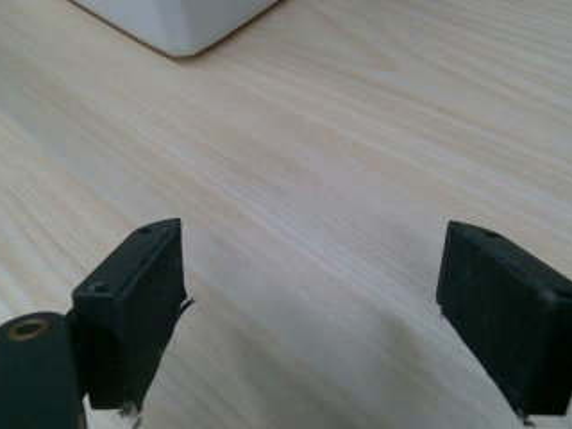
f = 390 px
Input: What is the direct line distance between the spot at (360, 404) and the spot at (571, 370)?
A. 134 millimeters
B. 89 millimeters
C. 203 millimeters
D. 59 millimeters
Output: D
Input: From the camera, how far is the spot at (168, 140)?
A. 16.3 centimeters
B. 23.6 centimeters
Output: A
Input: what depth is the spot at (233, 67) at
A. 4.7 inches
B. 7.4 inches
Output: B
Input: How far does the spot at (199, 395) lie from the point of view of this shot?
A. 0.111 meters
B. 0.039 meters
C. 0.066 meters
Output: A
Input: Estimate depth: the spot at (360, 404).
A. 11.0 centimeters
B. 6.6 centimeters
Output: A
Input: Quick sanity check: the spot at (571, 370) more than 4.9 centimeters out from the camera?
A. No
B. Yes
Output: B
